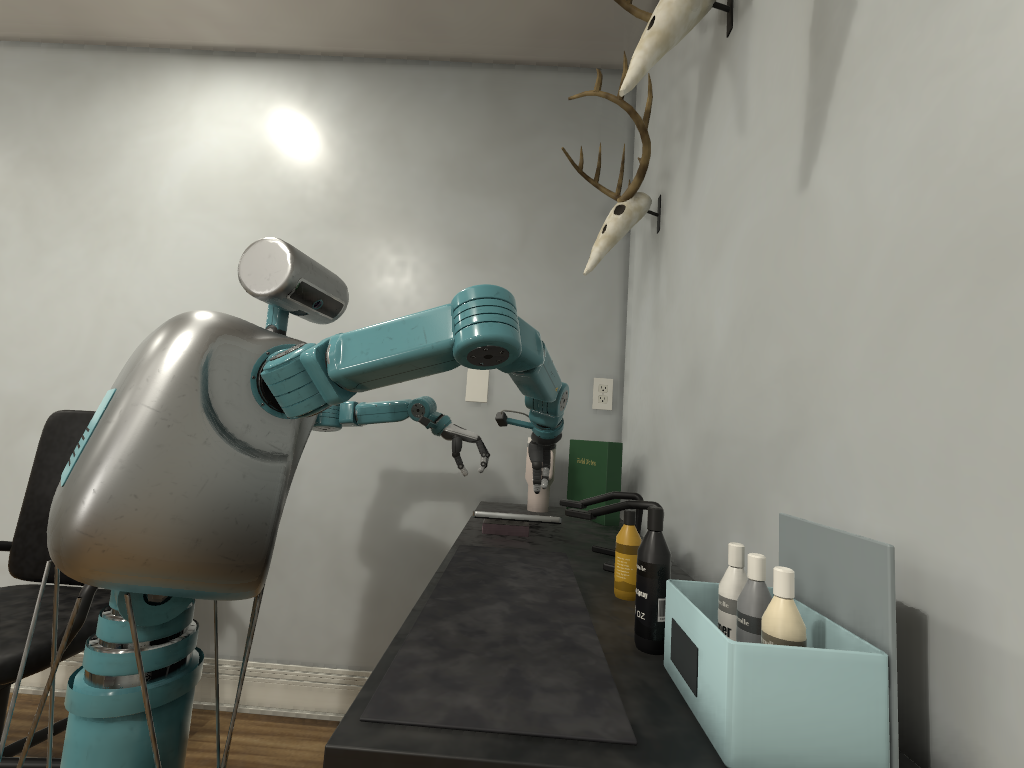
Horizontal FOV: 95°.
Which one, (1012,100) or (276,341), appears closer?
(1012,100)

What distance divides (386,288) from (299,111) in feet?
2.65

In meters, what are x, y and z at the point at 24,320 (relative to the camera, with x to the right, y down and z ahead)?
(-1.844, -0.240, 1.773)

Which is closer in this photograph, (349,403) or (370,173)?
(349,403)

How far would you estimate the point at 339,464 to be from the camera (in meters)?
1.69

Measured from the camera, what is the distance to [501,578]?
2.487 ft

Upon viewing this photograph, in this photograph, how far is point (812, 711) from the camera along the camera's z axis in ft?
1.14

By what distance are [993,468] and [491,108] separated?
6.285 feet

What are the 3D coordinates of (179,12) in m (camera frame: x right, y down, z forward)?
(-1.216, -1.359, 1.715)

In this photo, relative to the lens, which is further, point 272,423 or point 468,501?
point 468,501

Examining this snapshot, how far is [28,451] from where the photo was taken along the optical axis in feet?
5.63

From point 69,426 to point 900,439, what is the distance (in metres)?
1.97

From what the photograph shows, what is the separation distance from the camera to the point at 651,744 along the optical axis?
36.8cm

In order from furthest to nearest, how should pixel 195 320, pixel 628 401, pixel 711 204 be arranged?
pixel 628 401, pixel 711 204, pixel 195 320

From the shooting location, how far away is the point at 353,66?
73.28 inches

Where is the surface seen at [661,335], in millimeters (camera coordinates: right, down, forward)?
(402, -130, 1259)

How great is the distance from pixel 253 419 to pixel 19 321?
5.994ft

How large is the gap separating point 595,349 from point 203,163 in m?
1.68

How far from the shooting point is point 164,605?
28.75 inches

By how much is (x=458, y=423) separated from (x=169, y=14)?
184.5 cm

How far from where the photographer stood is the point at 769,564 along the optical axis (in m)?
0.65

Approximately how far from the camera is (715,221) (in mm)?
933

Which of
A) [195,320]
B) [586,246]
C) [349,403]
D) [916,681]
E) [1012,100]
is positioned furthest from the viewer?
[586,246]
